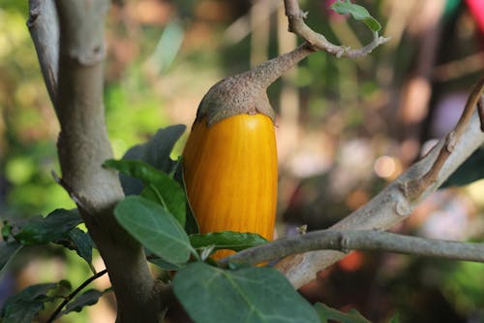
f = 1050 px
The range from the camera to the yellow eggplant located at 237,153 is 669 mm.
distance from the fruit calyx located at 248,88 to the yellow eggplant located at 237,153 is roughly 42 mm
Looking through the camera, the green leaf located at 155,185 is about 589 mm away.
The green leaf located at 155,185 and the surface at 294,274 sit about 124 mm from each other.
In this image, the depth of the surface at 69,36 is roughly 511 mm.
